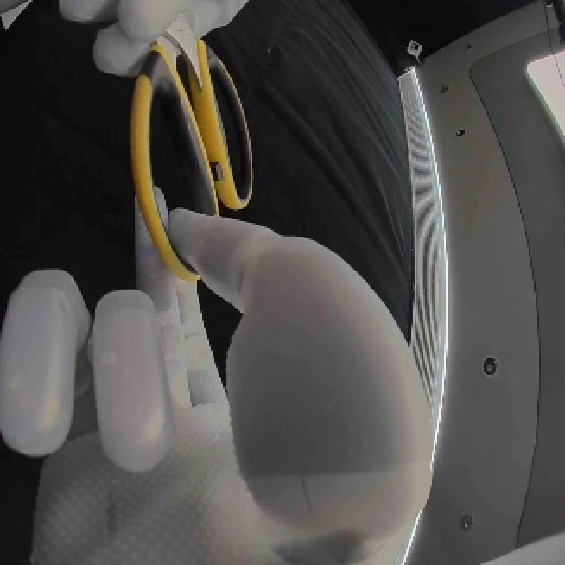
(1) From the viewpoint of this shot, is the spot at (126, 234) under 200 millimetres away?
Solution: no
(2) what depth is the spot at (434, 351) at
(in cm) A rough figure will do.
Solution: 117 centimetres
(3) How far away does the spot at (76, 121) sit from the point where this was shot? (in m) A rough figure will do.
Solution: 0.32 metres
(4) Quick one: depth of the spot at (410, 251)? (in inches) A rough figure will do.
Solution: 57 inches
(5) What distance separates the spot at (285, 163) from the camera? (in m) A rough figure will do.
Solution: 0.73 metres
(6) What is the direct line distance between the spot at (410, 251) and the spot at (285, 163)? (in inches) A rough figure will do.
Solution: 43 inches
